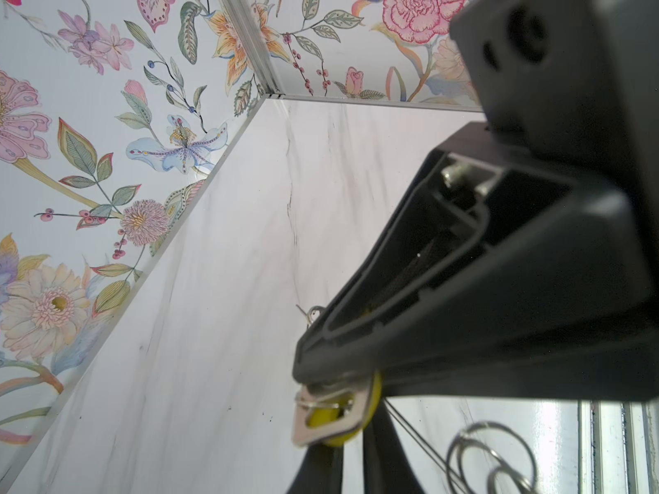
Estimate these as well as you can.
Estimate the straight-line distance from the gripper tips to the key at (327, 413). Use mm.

19

